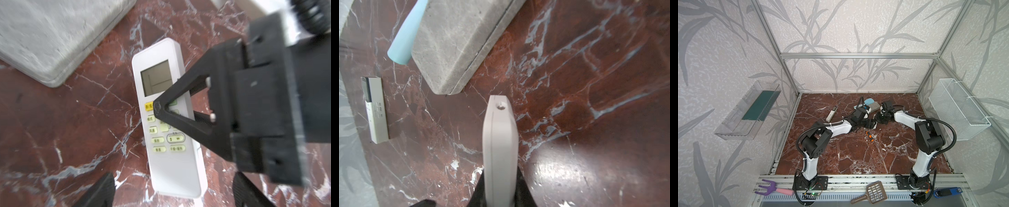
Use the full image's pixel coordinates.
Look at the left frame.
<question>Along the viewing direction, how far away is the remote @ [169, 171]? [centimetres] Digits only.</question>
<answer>14.6</answer>
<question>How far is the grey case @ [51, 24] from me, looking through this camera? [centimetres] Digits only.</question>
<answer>13.8</answer>
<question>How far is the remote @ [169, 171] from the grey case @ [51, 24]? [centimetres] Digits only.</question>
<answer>16.3</answer>
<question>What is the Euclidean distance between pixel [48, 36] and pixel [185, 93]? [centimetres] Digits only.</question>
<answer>12.7</answer>
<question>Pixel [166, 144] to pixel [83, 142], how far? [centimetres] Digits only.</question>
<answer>8.2</answer>
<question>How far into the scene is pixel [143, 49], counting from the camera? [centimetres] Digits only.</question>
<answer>20.8</answer>
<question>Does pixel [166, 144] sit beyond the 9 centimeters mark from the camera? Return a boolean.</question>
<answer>True</answer>
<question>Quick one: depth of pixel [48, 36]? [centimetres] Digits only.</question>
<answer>13.5</answer>
